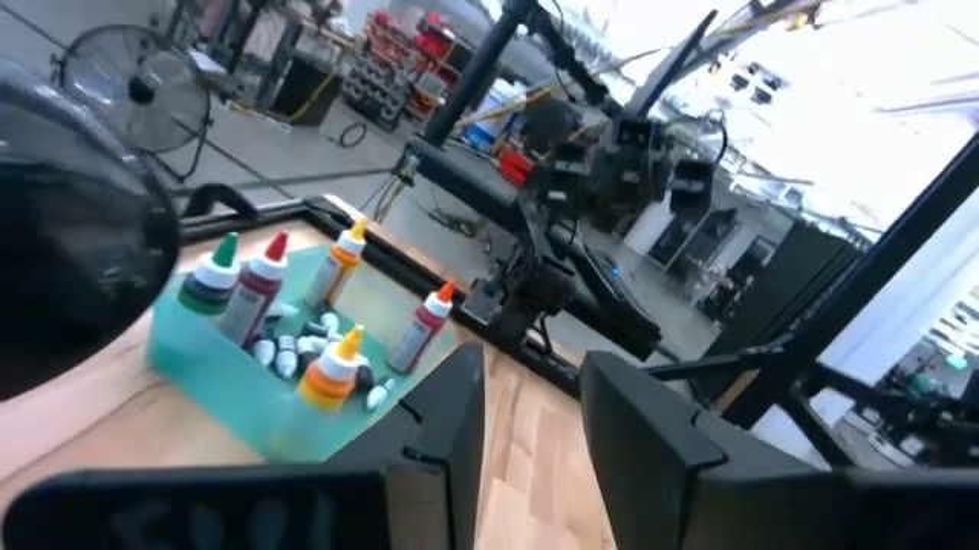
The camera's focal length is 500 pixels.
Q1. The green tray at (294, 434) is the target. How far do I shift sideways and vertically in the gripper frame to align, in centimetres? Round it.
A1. left by 15, then down by 17

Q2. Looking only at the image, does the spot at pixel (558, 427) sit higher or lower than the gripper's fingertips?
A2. lower

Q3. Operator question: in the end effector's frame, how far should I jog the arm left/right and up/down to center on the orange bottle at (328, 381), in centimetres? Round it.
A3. left by 13, then down by 13

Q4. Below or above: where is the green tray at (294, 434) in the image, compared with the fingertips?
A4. below

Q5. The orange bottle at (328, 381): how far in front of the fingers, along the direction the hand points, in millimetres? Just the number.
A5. 210

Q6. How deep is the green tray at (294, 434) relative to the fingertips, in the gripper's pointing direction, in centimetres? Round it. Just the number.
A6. 20

